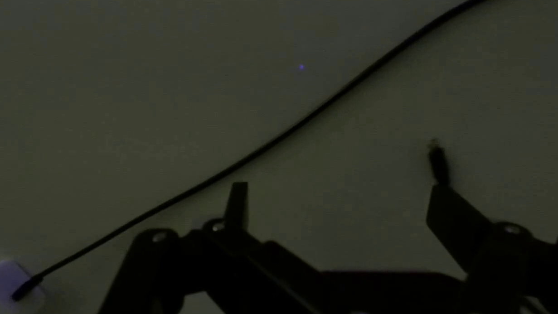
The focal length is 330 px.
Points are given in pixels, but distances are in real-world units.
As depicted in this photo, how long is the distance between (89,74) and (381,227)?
198mm

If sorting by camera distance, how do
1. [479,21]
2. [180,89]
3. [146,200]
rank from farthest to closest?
[146,200] > [180,89] > [479,21]

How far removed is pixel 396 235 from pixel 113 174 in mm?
181

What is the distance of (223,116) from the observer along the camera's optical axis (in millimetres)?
195

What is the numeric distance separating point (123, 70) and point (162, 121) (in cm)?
3.7

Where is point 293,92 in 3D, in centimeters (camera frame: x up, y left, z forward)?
(3.6, -0.8, 18.5)

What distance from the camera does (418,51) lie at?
0.170 metres

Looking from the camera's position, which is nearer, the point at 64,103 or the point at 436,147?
the point at 436,147

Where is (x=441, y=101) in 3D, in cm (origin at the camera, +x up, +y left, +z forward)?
(2.9, -8.5, 17.3)

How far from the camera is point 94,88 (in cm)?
20.5

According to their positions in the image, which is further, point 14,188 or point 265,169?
point 14,188

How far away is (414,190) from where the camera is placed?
0.186 m

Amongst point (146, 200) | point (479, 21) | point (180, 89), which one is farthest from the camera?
point (146, 200)

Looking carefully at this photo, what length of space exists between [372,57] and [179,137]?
12.1 cm

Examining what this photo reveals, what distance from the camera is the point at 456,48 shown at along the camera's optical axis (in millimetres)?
166

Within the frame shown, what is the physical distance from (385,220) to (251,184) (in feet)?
0.267

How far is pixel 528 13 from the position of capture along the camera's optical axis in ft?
0.518

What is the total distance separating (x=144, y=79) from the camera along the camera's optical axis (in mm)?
199

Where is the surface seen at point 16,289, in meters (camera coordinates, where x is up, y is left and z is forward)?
(-0.100, 0.198, 0.251)

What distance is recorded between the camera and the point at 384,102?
17.8 centimetres

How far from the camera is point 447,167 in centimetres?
18.0

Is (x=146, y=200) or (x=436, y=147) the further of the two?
(x=146, y=200)

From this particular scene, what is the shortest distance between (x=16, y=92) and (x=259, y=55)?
0.530ft
